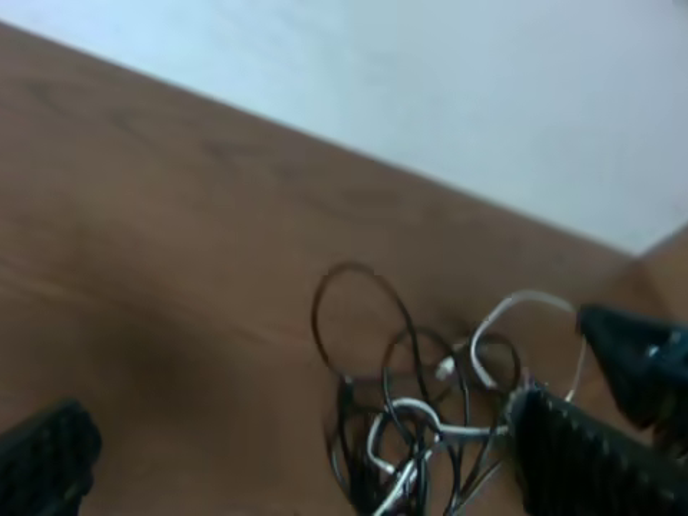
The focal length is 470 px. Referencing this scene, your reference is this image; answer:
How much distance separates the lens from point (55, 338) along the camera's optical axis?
335mm

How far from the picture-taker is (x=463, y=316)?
1.962ft

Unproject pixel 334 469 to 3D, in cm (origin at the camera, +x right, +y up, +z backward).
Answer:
(-0.8, -17.6, -38.6)

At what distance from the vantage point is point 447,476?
0.441 m

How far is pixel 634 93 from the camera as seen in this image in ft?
2.271

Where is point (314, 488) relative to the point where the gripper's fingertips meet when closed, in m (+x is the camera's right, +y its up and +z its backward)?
(-0.016, -0.150, -0.274)

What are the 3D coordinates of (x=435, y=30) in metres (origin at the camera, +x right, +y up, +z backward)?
(0.112, 0.281, -0.584)

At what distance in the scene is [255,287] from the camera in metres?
0.461

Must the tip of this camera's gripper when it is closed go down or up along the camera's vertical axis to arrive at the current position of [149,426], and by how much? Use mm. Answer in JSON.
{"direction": "down", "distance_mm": 91}

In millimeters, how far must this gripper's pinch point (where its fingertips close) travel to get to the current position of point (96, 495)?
278

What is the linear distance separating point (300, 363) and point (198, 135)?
309 millimetres

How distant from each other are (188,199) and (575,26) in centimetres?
52.4

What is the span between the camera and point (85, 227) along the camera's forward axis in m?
0.404

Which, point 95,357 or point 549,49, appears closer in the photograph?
point 95,357

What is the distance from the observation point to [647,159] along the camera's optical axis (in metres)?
0.793

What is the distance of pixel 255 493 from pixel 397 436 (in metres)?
0.151

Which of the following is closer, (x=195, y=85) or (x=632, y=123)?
(x=195, y=85)

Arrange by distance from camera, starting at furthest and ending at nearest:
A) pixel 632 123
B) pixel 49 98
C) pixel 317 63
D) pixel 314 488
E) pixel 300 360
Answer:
1. pixel 632 123
2. pixel 317 63
3. pixel 49 98
4. pixel 300 360
5. pixel 314 488

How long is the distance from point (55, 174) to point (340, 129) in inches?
15.19

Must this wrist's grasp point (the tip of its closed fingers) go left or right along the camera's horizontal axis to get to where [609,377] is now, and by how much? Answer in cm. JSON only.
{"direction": "right", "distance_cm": 19.1}

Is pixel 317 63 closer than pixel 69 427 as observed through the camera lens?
No

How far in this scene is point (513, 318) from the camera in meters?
0.647

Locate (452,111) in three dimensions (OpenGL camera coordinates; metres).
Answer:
(0.153, 0.209, -0.676)

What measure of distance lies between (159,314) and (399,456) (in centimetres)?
24.9

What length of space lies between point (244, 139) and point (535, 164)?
470 millimetres

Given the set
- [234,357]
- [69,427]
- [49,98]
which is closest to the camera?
[69,427]

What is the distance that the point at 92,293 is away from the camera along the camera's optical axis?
0.372m
